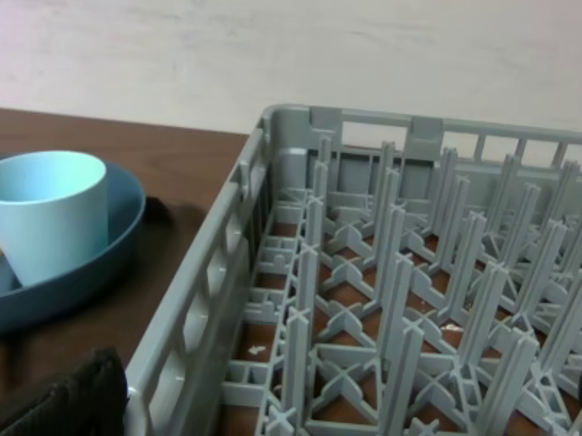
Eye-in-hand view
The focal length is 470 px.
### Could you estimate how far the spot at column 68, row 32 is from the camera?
59.0 centimetres.

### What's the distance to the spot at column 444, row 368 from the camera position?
28.4 centimetres.

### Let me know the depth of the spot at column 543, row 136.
40.9 centimetres.

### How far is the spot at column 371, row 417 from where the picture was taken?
25.8 centimetres.

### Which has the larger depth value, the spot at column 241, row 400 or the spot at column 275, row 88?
The spot at column 275, row 88.

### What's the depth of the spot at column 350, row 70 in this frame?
55.3 centimetres.

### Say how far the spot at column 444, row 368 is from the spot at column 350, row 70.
38.2 centimetres.

